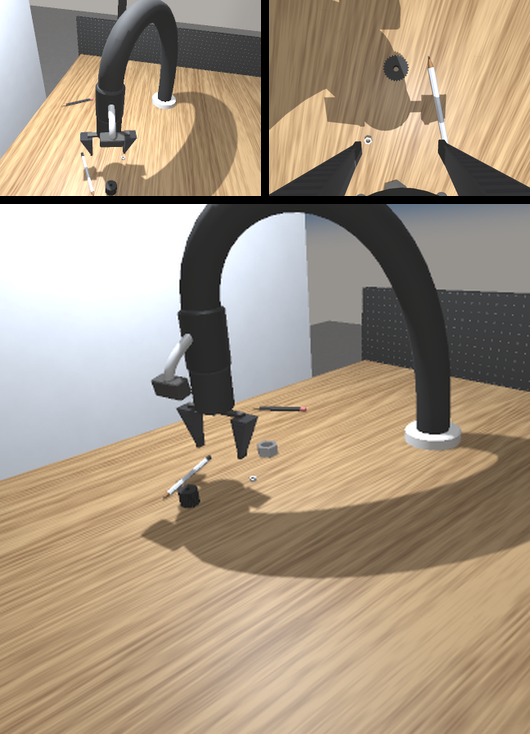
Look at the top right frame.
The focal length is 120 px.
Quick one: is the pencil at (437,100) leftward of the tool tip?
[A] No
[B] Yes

A

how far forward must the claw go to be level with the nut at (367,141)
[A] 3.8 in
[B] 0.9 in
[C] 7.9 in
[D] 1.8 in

D

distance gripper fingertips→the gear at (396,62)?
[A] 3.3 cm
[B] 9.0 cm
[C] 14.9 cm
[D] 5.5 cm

B

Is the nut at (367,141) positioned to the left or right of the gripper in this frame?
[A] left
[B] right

A

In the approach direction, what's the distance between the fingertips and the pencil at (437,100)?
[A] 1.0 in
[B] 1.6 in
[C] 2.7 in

B

